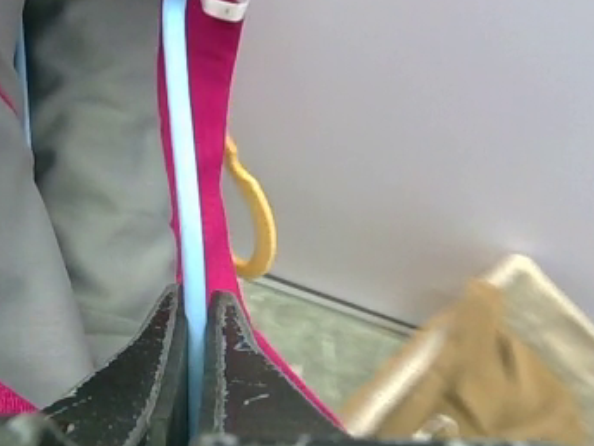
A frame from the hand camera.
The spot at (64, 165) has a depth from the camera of 233 mm.
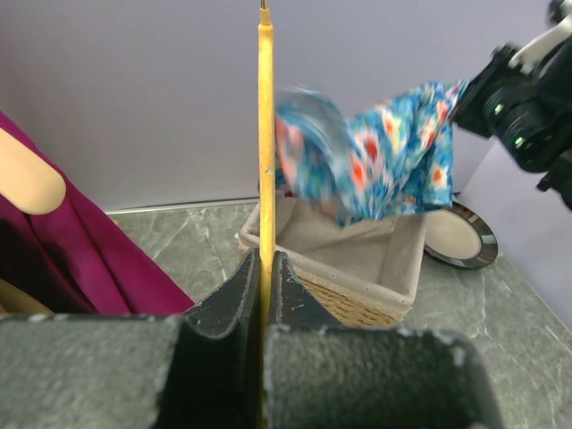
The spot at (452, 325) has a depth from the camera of 646 mm.
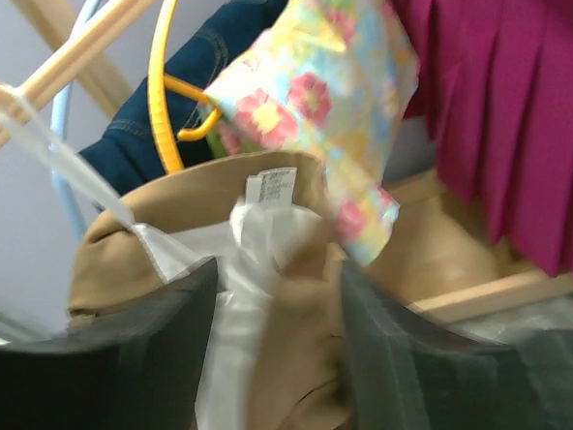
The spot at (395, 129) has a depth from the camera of 419 mm.
